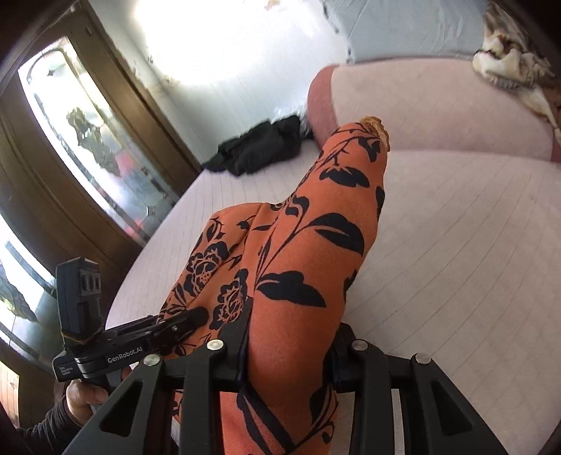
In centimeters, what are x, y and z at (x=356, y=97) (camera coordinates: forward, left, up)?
(40.5, -17.0, 35.3)

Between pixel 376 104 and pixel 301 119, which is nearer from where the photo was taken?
pixel 376 104

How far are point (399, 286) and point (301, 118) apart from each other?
50.6 cm

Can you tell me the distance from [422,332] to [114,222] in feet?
3.668

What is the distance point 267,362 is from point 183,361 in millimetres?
34

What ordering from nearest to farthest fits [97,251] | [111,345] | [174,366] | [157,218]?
[174,366] < [111,345] < [97,251] < [157,218]

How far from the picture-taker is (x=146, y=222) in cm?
90.8

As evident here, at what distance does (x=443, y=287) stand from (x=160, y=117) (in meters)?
1.269

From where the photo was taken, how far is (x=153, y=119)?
0.812 metres

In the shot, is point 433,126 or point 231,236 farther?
point 433,126

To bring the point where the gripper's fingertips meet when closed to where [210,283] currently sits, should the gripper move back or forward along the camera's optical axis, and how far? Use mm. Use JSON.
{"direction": "forward", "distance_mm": 66}

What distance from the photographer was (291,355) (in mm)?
73

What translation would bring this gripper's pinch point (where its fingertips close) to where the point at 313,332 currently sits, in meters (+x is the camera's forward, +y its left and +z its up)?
(-0.052, -0.010, 0.004)

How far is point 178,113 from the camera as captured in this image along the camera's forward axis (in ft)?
2.994

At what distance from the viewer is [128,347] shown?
0.131m

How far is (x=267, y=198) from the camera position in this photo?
19.12 inches

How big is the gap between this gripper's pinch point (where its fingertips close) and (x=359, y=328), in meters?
0.136

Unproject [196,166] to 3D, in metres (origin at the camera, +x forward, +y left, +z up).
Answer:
(1.091, 0.495, 0.444)

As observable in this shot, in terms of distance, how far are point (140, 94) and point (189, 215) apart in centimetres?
80.1

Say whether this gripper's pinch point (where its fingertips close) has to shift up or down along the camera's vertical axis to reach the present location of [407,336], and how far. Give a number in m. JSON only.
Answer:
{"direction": "down", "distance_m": 0.059}

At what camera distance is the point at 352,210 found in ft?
0.309

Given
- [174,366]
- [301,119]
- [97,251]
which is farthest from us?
[97,251]

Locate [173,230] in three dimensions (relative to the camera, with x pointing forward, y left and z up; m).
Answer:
(0.627, 0.354, 0.049)

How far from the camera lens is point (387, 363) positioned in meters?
0.065

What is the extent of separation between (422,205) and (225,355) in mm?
342

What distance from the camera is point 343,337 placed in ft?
0.290
